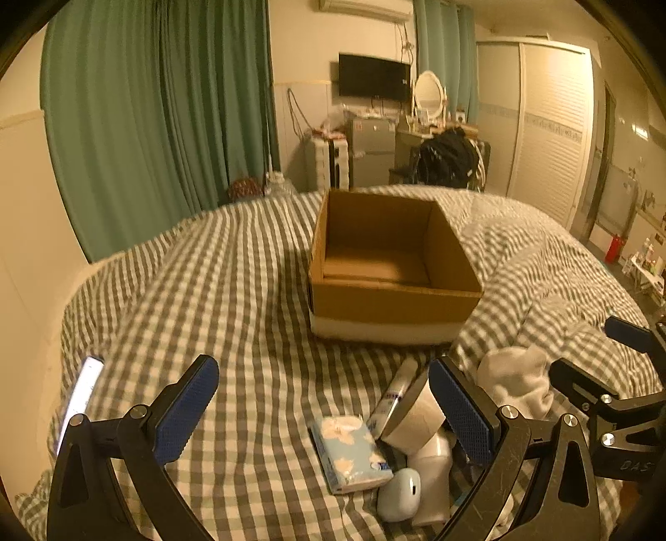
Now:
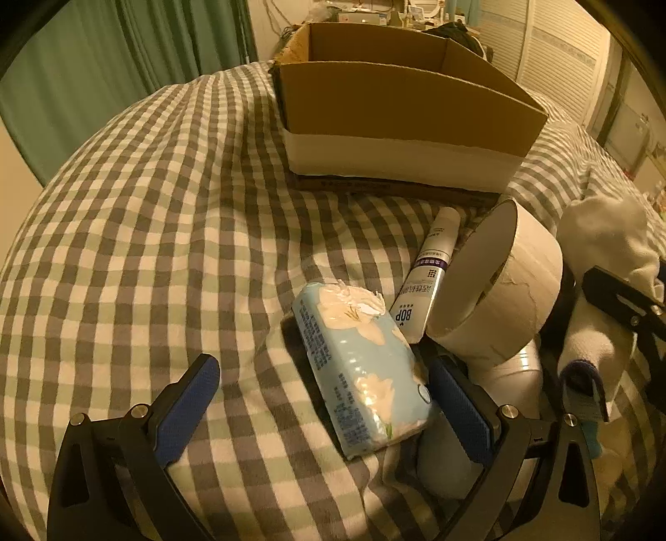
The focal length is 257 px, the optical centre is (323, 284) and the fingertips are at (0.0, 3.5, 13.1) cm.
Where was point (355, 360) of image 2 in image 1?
[335, 452]
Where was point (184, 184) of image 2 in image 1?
[245, 337]
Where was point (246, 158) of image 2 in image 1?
[281, 313]
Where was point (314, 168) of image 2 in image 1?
[326, 334]
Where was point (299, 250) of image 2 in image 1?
[314, 385]
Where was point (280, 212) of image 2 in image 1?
[304, 360]
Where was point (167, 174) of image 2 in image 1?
[234, 329]
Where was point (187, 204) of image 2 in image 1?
[247, 350]
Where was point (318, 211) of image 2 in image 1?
[327, 359]
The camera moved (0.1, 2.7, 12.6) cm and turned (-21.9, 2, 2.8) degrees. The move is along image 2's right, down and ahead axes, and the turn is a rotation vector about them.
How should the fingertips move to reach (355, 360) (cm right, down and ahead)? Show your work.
In image 1: (335, 452)
Lens distortion: too large to triangulate
Estimated depth ≈ 8.9 cm
Right of the camera = (x − centre x) × depth ÷ focal length = (355 − 323) × 8.9 ÷ 257 = 1.1 cm
Down from the camera = (y − centre y) × depth ÷ focal length = (360 − 284) × 8.9 ÷ 257 = 2.6 cm
From the fingertips = (right, down, depth) − fingertips = (1.1, 2.6, 8.9) − (0.0, 3.5, 13.1) = (1.1, -0.9, -4.2) cm
Between the fingers? no
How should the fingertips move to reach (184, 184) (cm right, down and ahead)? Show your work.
In image 1: (245, 337)
Lens distortion: too large to triangulate
Estimated depth ≈ 15.6 cm
Right of the camera ≈ -10.0 cm
Down from the camera ≈ -7.2 cm
From the fingertips = (right, down, depth) − fingertips = (-10.0, -7.2, 15.6) − (0.0, 3.5, 13.1) = (-10.0, -10.7, 2.5) cm
Between the fingers? no
